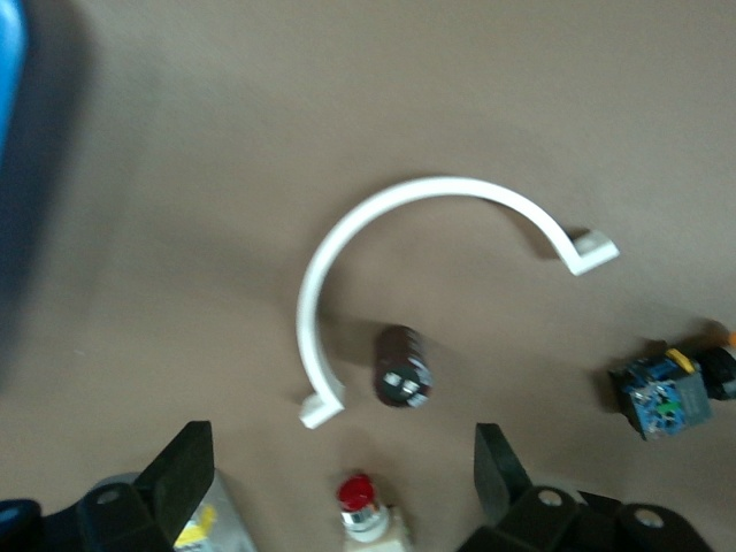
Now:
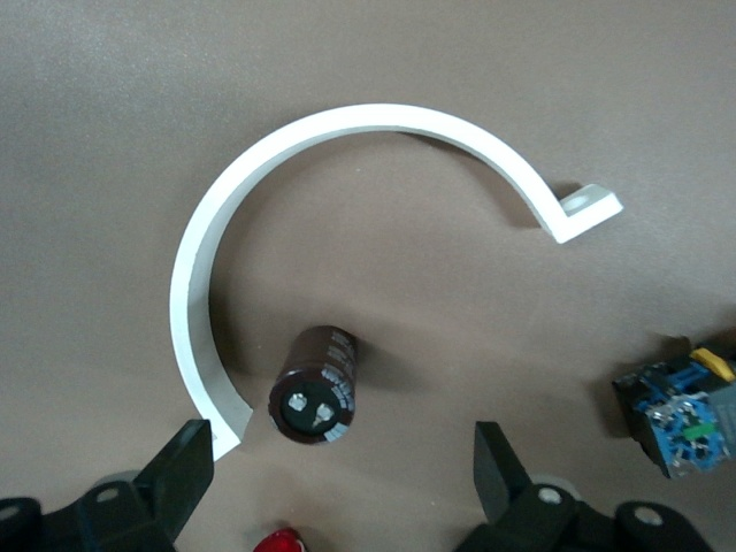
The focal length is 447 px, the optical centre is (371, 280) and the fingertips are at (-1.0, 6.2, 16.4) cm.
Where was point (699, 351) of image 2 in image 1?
[671, 351]
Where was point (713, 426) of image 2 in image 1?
[678, 404]
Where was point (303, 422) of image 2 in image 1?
[394, 392]
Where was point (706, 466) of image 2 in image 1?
[672, 432]
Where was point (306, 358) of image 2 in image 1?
[393, 349]
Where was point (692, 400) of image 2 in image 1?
[664, 386]
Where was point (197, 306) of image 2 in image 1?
[313, 314]
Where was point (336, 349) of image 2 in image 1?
[413, 343]
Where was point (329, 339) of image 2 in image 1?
[406, 336]
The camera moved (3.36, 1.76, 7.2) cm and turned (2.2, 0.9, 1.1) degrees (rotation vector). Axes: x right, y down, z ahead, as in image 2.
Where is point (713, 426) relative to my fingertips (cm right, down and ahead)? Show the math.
Match in image 1: (678, 404)
Lens distortion: small
Corrected for the turn = (678, 404) rotated by (-2.2, -0.9, -1.1) degrees = (674, 415)
Disparity in x = 674 - 713 = -39 px
Pixels from centre = 674 - 371 = 303 px
Depth = (focal length * move right - pixels from centre * move ahead) / disparity = (447 * 3.36 - 303 * 7.2) / (-39) = (1501.92 - 2181.6) / (-39) = -679.68 / (-39) = 17.4 cm
Right of the camera ≈ 13.5 cm
Down from the camera ≈ 5.7 cm
Offset = (right, down, depth) - fingertips = (13.5, 5.7, 17.4) - (-1.0, 6.2, 16.4) = (14.5, -0.5, 1.0) cm
Would closing now pinch that exact spot? no
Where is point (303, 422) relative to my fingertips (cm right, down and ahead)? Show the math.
Match in image 1: (394, 392)
Lens distortion: small
Corrected for the turn = (394, 392) rotated by (-2.2, -0.9, -1.1) degrees = (389, 410)
Disparity in x = 389 - 303 = 86 px
Pixels from centre = 389 - 371 = 18 px
Depth = (focal length * move right - pixels from centre * move ahead) / disparity = (447 * 3.36 - 18 * 7.2) / 86 = (1501.92 - 129.6) / 86 = 1372.32 / 86 = 16.0 cm
Right of the camera = (x - centre x) * depth / focal length = (303 - 371) * 16.0 / 447 = -2.4 cm
Down from the camera = (y - centre y) * depth / focal length = (422 - 280) * 16.0 / 447 = 5.1 cm
Offset = (right, down, depth) - fingertips = (-2.4, 5.1, 16.0) - (-1.0, 6.2, 16.4) = (-1.4, -1.1, -0.4) cm
Would closing now pinch that exact spot? maybe
